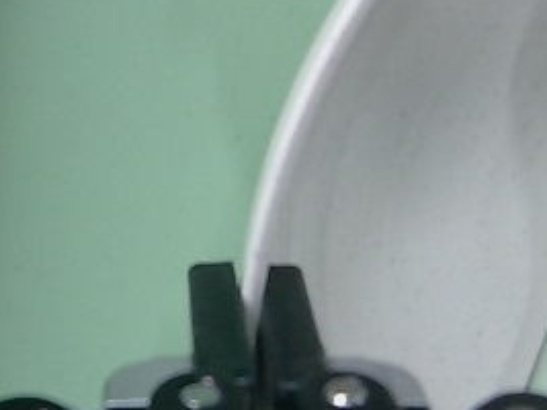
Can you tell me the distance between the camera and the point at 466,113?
0.592 ft

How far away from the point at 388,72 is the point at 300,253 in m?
0.035

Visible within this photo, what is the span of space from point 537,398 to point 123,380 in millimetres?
49

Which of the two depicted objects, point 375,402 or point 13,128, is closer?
point 375,402

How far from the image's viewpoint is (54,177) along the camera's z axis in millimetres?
208

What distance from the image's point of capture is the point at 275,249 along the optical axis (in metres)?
0.162

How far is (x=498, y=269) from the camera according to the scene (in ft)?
0.648

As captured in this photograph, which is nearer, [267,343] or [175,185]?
[267,343]

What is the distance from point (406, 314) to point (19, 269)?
8.4 cm

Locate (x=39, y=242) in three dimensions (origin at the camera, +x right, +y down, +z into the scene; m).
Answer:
(-0.052, 0.009, 0.210)

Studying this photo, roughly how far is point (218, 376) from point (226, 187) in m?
0.108

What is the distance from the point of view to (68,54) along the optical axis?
202 mm

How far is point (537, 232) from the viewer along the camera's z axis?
199 millimetres

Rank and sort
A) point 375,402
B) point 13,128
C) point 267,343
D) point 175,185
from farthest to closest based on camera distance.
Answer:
1. point 175,185
2. point 13,128
3. point 267,343
4. point 375,402

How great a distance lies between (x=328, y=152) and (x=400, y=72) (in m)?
0.019

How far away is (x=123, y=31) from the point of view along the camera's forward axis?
0.206 meters

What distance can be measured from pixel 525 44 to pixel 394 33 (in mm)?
30

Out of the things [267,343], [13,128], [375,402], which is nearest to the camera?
[375,402]

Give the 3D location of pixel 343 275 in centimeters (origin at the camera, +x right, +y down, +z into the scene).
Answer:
(1.2, 1.3, 17.9)

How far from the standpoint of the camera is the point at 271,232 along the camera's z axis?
0.519 ft

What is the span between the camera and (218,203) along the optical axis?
0.746 feet

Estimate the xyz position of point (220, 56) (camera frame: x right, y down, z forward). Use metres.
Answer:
(-0.012, -0.034, 0.217)

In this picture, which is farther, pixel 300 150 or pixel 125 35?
pixel 125 35
